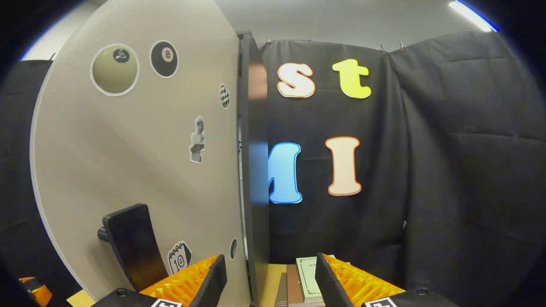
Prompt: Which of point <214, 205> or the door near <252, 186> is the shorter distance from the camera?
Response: point <214, 205>

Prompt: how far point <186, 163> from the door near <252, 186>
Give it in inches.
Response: Around 7.9 inches.

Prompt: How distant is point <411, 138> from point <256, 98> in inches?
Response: roughly 28.9 inches

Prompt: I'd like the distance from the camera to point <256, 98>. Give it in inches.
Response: The depth is 17.4 inches.

